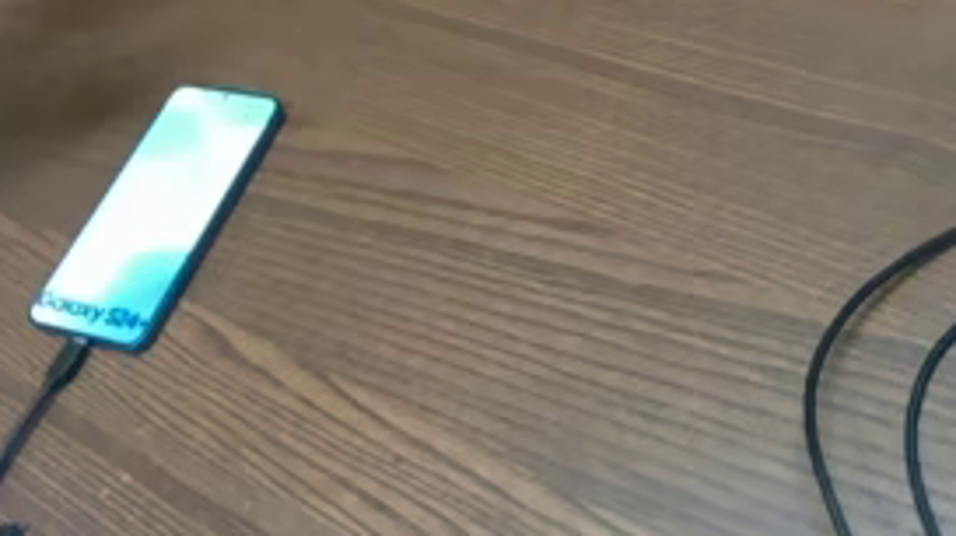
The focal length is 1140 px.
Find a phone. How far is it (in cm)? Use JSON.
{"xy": [127, 268], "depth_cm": 57.4}
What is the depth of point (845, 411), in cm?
46.3
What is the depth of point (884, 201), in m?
0.518
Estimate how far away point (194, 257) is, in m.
0.573
